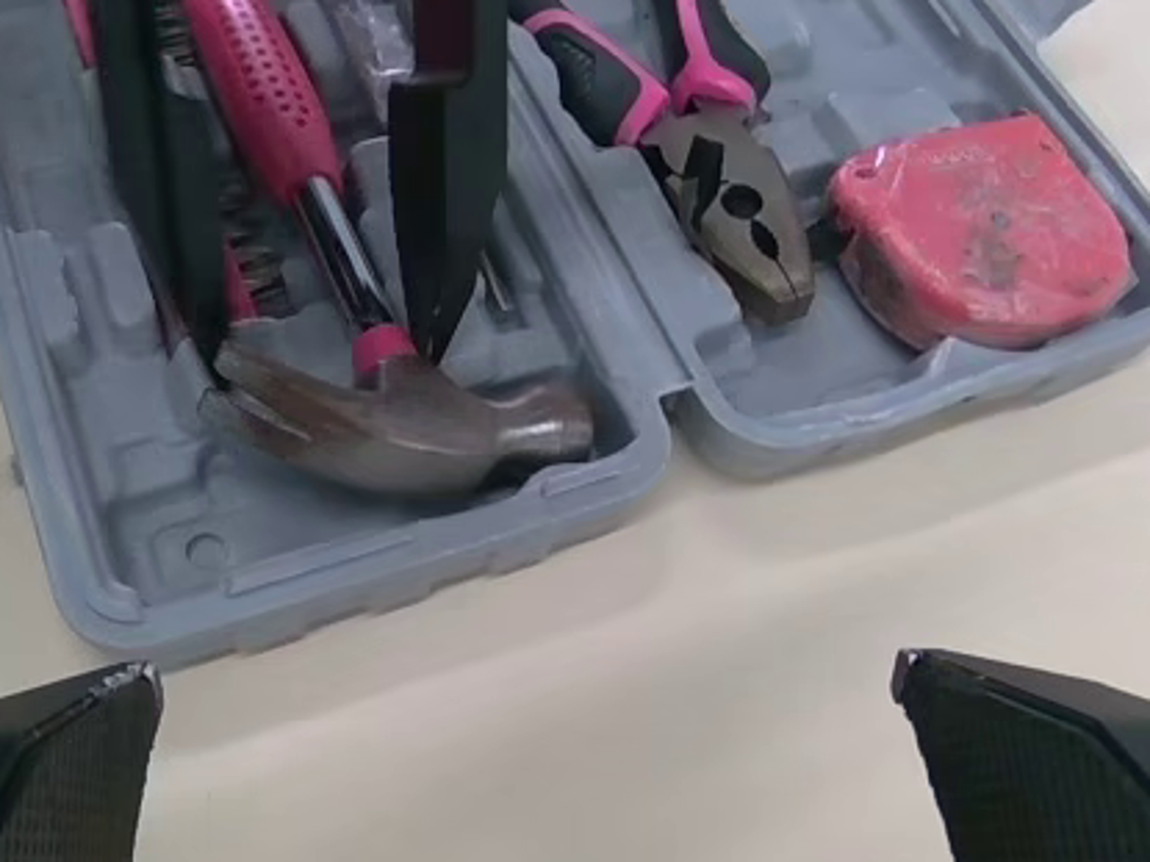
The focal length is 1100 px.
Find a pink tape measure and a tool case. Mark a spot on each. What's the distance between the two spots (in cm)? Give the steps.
Pink tape measure: pixel (982, 223), depth ≈ 23.5 cm
Tool case: pixel (31, 281), depth ≈ 22.7 cm
Difference across the image ≈ 20.3 cm
Depth difference = 23.5 − 22.7 = 0.8 cm
Total distance = √(difference across the image² + depth difference²) = √(20.3² + 0.8²) = 20.3 cm
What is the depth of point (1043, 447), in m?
0.240
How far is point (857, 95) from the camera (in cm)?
25.9
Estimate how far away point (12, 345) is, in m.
0.218
